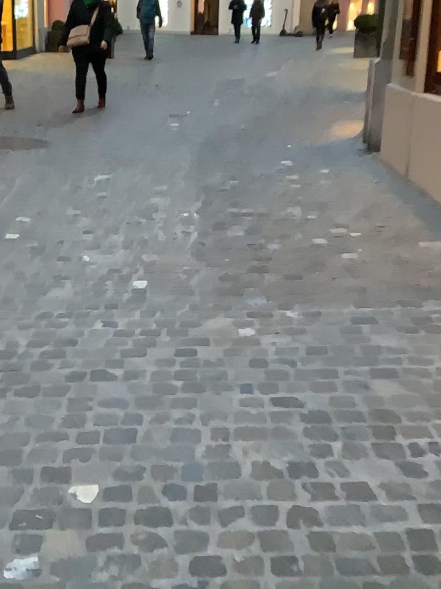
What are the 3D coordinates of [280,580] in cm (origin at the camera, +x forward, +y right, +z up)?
(199, 13, -64)

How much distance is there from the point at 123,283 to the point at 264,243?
939 mm

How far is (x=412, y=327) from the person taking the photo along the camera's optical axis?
3.42 meters

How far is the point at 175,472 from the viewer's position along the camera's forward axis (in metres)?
2.41

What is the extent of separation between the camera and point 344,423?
268cm

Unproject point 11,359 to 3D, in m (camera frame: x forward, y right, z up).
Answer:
(3.10, -0.76, -0.24)

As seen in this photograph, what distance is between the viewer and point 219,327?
11.2ft

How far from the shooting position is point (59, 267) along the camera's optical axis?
13.4ft

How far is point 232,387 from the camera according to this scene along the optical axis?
9.55ft

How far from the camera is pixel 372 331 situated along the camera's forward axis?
3.38 meters

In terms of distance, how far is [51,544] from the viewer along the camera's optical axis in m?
2.10

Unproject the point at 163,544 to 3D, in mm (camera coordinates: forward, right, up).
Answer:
(2107, -138, -600)

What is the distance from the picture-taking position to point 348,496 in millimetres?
2311
